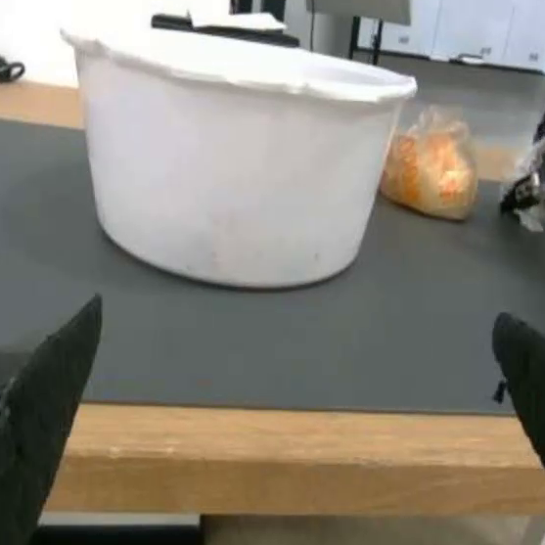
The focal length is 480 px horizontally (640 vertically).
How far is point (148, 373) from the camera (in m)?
0.22
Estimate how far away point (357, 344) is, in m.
0.27
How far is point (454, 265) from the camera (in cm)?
37.2
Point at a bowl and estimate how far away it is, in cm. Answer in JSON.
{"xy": [230, 162], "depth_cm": 25.0}
